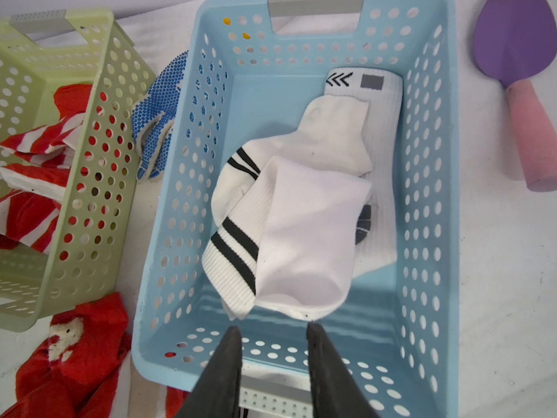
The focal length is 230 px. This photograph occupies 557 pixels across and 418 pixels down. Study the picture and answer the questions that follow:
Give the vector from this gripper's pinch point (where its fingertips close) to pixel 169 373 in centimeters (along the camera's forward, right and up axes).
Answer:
(6.6, -7.4, -5.7)

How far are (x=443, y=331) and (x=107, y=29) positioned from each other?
371 mm

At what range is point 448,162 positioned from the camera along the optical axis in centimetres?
16.0

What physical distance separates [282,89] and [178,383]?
0.903 feet

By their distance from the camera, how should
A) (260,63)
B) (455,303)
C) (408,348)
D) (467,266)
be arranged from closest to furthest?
(455,303) < (408,348) < (467,266) < (260,63)

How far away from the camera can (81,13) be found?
238 mm

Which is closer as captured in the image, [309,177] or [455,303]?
[455,303]

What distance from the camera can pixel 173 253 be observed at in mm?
200

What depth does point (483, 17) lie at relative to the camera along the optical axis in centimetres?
24.4

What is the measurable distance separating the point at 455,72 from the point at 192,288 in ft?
0.898

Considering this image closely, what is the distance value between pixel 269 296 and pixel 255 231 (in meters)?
0.061

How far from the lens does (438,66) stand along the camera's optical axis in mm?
184

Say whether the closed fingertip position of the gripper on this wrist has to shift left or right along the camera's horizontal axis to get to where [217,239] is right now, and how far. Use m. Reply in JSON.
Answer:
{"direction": "left", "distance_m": 0.056}

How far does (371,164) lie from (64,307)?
1.033ft

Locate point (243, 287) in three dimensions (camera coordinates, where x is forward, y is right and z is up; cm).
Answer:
(20.8, -3.2, -6.5)

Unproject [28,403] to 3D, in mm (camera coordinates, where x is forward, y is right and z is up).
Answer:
(210, -228, -165)

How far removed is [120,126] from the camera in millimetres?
259

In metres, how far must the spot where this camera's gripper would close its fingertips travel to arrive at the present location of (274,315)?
0.148

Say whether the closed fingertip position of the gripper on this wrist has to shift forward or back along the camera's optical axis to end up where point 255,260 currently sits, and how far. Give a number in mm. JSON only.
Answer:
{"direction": "forward", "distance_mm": 116}

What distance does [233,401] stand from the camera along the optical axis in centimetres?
7.8

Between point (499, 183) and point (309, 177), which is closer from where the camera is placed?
point (309, 177)

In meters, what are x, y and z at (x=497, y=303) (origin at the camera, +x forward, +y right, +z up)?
(0.213, 0.191, -0.077)

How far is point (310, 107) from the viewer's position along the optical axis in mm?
255

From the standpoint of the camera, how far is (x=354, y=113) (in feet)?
0.776

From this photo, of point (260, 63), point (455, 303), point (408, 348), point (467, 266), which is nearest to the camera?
point (455, 303)

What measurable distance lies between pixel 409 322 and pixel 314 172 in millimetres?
136

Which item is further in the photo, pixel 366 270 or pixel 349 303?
pixel 349 303
